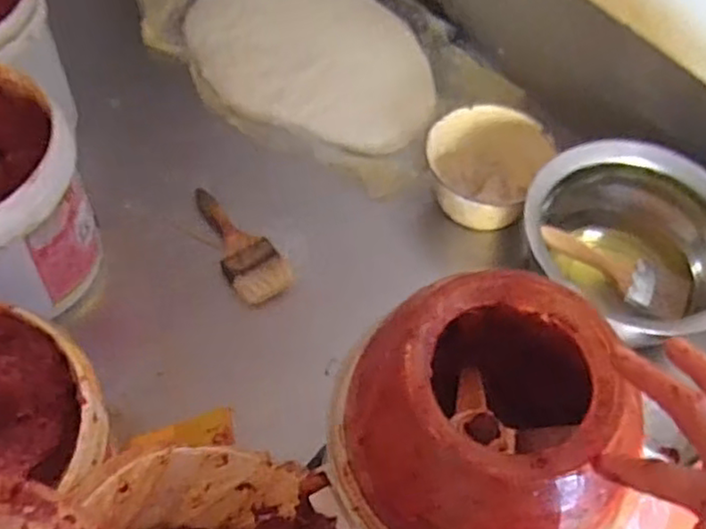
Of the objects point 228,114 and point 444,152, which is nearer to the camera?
point 444,152

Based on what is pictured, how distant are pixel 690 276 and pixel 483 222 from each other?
0.264 meters

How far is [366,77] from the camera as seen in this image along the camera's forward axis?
1074mm

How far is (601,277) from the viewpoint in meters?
0.821

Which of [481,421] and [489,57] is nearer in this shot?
[481,421]

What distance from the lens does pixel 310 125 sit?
40.42 inches

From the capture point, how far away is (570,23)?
38.25 inches

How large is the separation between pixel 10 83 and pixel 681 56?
31.54 inches

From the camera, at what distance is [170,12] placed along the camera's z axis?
1.184 meters

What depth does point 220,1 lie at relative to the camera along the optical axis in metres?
1.192

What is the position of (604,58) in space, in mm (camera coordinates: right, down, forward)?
(346, -282, 942)

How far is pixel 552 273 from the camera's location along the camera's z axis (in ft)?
2.451

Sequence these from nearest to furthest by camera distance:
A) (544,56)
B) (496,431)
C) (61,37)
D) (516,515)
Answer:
(516,515) → (496,431) → (544,56) → (61,37)

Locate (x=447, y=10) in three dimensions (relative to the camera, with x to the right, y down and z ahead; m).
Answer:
(0.160, -0.426, 1.162)

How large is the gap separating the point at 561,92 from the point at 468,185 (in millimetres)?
222

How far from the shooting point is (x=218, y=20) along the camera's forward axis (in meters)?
1.166

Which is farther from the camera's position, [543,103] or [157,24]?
[157,24]

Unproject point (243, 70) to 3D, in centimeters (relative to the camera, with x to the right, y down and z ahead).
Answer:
(-17.0, -30.2, 108.7)

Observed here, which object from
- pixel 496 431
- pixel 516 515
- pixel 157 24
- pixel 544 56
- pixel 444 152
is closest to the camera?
pixel 516 515

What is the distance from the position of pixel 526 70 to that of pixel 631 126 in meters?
0.197

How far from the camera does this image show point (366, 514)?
0.438 m

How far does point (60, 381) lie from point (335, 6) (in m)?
0.814

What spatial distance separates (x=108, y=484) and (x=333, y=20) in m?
0.877
